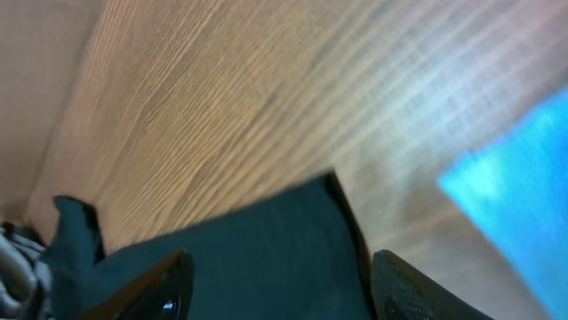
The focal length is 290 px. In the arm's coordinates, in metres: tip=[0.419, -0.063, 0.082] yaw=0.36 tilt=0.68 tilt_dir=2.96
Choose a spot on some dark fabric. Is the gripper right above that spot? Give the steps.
Dark fabric: at (275, 252)
Spot straight below the gripper: (370, 206)
Offset right in the image ≈ -0.070 m
Offset up in the image ≈ -0.046 m
Image right, in the arm's axes = (cos(yaw), sin(yaw)) = (cos(0.36), sin(0.36)) = (0.936, 0.352)
Image up, in the arm's axes = (-sin(yaw), cos(yaw)) = (-0.352, 0.936)
Move = offset right · image right + offset up · image up = -0.070 · (0.936, 0.352) + (-0.046) · (-0.352, 0.936) = (-0.049, -0.068) m
New position = tip + move = (0.419, -0.063) + (-0.049, -0.068) = (0.370, -0.131) m
Distance to move = √((-0.049)² + (-0.068)²) = 0.084 m
Lined up (within 0.02 m)? 0.084 ≥ 0.02, so no
